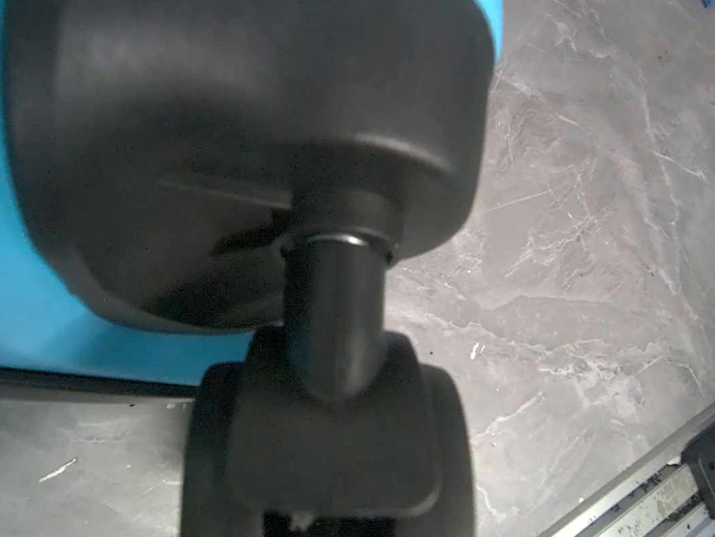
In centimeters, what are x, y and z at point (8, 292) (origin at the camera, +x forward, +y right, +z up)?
(6.7, -5.4, -0.4)

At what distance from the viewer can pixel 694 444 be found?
368 mm

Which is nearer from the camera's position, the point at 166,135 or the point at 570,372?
the point at 166,135

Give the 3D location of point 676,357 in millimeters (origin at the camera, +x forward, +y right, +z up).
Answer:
(389, 261, -70)

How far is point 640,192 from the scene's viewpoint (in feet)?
1.346

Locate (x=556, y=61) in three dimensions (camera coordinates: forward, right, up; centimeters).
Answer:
(40.6, 16.6, 16.1)

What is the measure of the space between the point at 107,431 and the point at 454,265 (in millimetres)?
242

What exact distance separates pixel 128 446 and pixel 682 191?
481 mm

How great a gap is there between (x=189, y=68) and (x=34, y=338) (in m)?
0.058

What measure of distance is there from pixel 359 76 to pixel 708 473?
442 mm

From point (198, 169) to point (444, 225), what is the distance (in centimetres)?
3.4

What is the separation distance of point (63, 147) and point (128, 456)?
0.236 m

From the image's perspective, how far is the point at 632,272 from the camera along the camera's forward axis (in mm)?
389

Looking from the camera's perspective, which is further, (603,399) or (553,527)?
(603,399)

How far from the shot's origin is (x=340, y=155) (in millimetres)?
54

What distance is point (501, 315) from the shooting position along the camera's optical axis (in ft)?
1.107

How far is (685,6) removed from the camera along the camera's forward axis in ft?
1.574

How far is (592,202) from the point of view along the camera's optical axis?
1.276ft

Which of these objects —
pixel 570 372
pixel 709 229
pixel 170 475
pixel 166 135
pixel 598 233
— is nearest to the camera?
pixel 166 135

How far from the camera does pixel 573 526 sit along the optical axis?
0.324 meters

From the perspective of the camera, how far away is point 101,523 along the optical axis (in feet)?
0.743

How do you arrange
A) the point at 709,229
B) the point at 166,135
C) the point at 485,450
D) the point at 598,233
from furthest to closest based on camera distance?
the point at 709,229, the point at 598,233, the point at 485,450, the point at 166,135

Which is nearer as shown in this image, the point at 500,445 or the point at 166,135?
the point at 166,135
